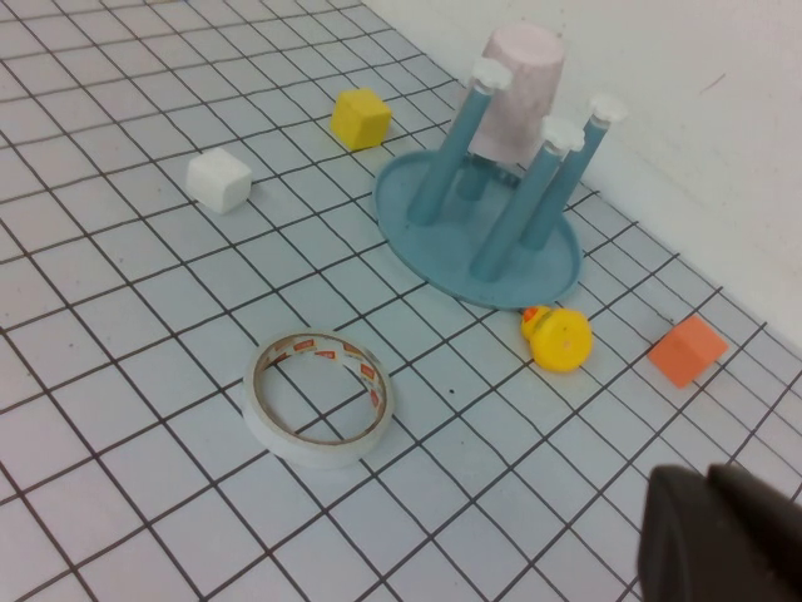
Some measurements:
width of the yellow block at (360, 119) (inches): 2.0
distance from camera to the yellow block at (360, 119) (inches): 25.6
